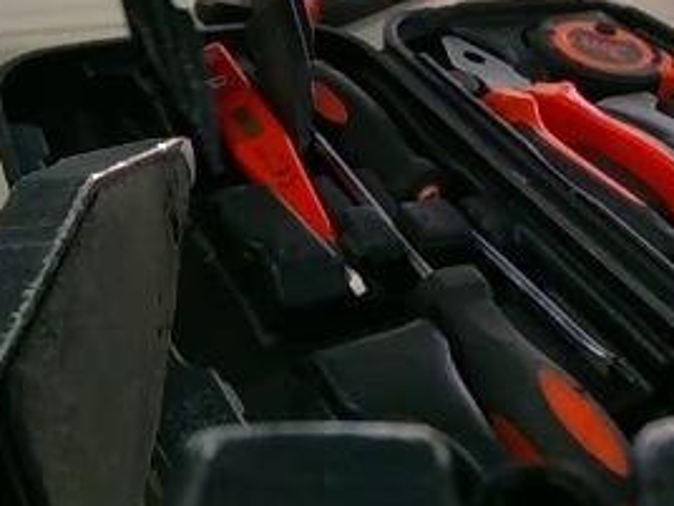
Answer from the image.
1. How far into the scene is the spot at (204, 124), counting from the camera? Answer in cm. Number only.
29.3
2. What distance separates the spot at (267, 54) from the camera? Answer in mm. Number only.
314
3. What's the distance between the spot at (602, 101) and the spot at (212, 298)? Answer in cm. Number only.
18.1
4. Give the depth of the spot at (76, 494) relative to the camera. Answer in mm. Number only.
70
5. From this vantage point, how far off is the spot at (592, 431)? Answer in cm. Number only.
22.6
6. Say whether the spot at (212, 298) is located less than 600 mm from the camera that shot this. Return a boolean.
true
